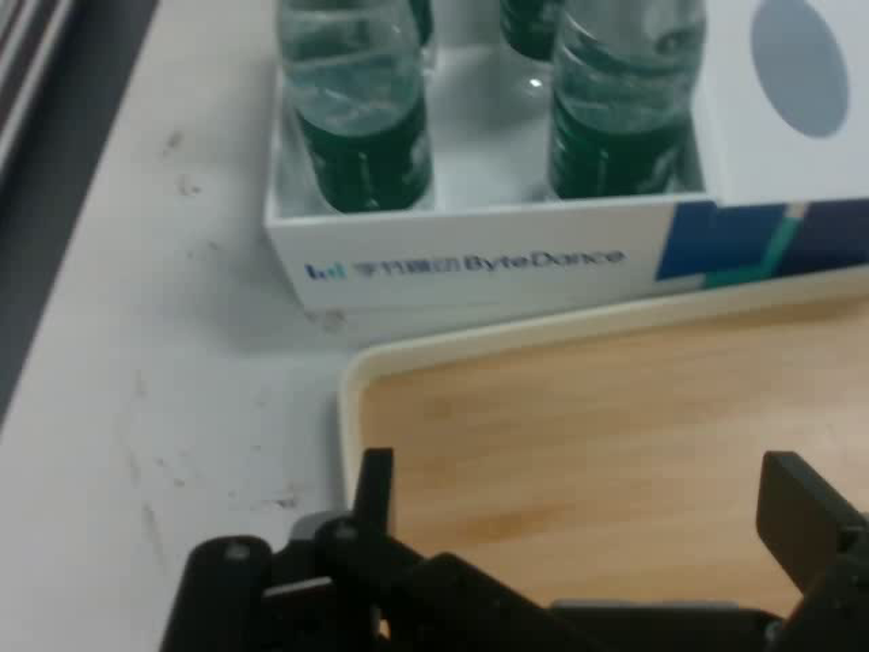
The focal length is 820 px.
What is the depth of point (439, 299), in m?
0.42
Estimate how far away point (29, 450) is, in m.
0.41
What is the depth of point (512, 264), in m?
0.39
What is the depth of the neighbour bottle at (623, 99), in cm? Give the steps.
Physical span ≈ 5.6 cm
Edge pixels: (554, 96), (689, 102)
Span in pixels = √((689 − 554)² + (102 − 96)²) = 135 px
Depth = focal length × physical span ÷ span in pixels = 820 × 5.6 ÷ 135 = 34.0 cm
